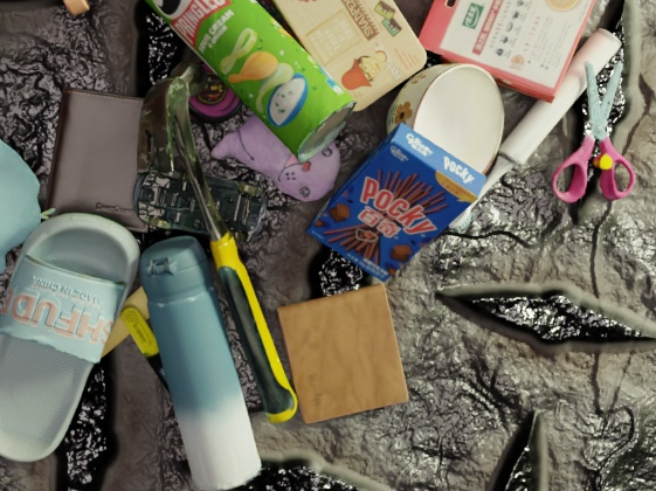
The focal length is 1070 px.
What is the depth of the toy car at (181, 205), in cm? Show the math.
Edge pixels: (134, 195), (266, 211)
Physical size across the line of sight ≈ 11.9 cm
Size in pixels = √((266 - 134)² + (211 - 195)²) = 133 px
Distance = focal length · physical size / size in pixels = 1070 · 11.9 / 133 = 95.7 cm
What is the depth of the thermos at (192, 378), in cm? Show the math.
Edge pixels: (165, 239), (232, 487)
Physical size across the line of sight ≈ 22.6 cm
Size in pixels = √((232 - 165)² + (487 - 239)²) = 257 px
Distance = focal length · physical size / size in pixels = 1070 · 22.6 / 257 = 94.1 cm
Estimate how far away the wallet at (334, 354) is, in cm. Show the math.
Edge pixels: (330, 295), (357, 413)
Physical size across the line of sight ≈ 11.0 cm
Size in pixels = √((357 - 330)² + (413 - 295)²) = 121 px
Distance = focal length · physical size / size in pixels = 1070 · 11.0 / 121 = 97.3 cm
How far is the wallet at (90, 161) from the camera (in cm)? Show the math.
Edge pixels: (130, 97), (131, 231)
Physical size across the line of sight ≈ 12.1 cm
Size in pixels = √((131 - 130)² + (231 - 97)²) = 134 px
Distance = focal length · physical size / size in pixels = 1070 · 12.1 / 134 = 96.6 cm
